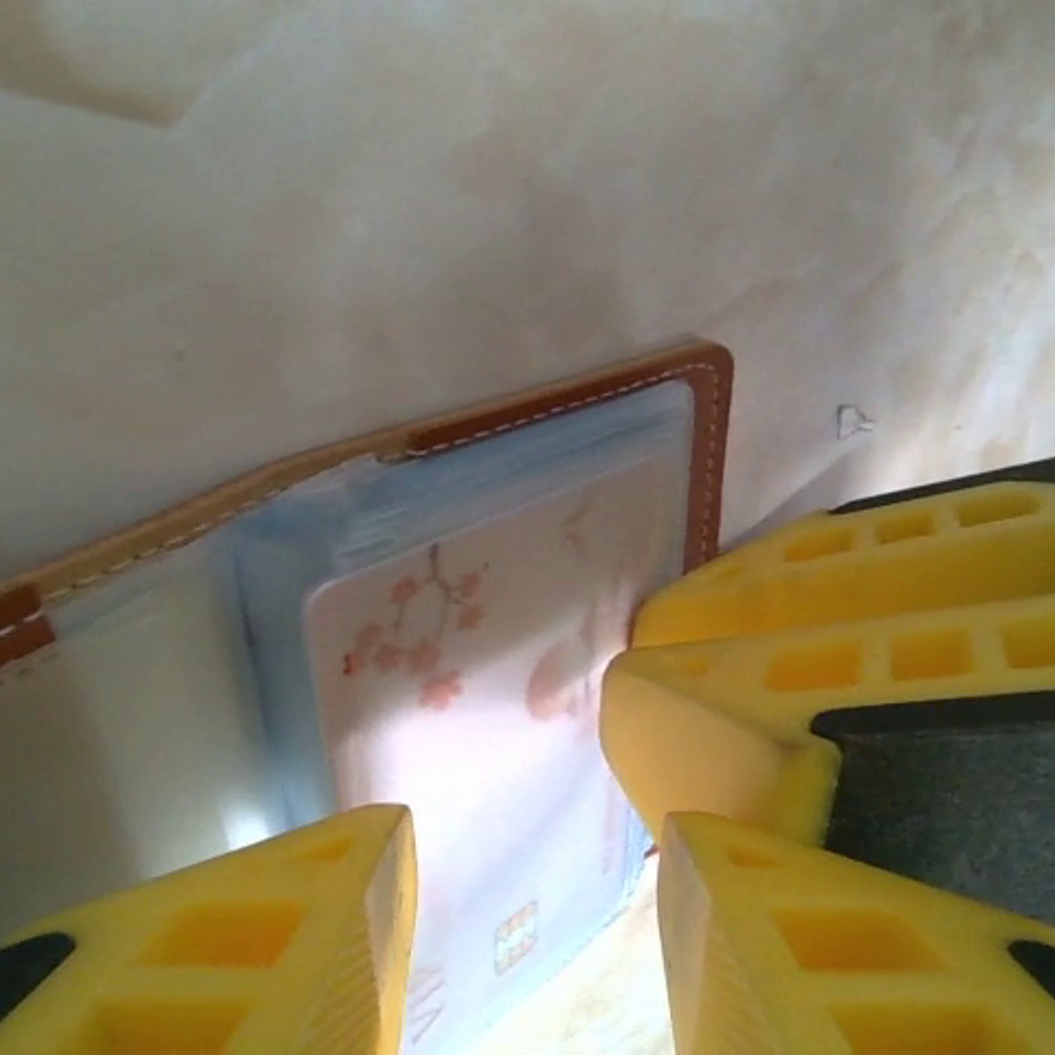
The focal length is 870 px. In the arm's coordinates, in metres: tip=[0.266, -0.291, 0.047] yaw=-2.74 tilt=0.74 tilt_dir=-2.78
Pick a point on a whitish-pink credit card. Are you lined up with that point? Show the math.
Whitish-pink credit card: at (482, 660)
Going straight down, the gripper lands at: (438, 763)
Gap right in the image ≈ 0.007 m
Gap up in the image ≈ 0.012 m
Image right, in the arm's axes = (cos(yaw), sin(yaw)) = (cos(-2.74), sin(-2.74)) = (-0.920, -0.391)
Image up, in the arm's axes = (-sin(yaw), cos(yaw)) = (0.391, -0.920)
Move = gap right * image right + gap up * image up = 0.007 * (-0.920, -0.391) + 0.012 * (0.391, -0.920) = (-0.002, -0.014) m
Goal = tip + move = (0.266, -0.291) + (-0.002, -0.014) = (0.264, -0.305) m
Length of the move = sqrt((-0.002)^2 + (-0.014)^2) = 0.014 m
Lined up (within 0.02 m)? 0.014 < 0.02, so yes
